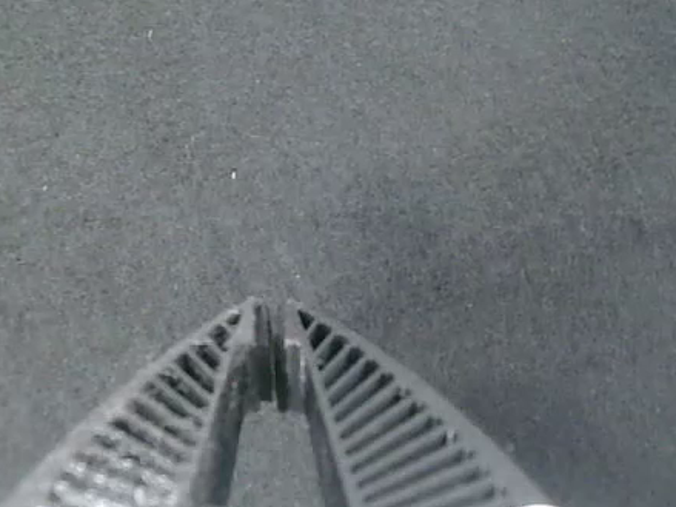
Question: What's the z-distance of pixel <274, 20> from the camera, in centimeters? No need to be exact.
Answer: 19 cm

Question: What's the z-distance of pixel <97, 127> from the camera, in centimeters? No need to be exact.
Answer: 18 cm

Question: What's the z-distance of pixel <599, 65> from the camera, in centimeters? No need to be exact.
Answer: 18 cm

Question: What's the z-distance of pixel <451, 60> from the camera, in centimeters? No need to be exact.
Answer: 18 cm

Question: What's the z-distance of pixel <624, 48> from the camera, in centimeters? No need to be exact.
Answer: 18 cm

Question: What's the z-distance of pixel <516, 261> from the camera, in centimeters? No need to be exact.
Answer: 17 cm

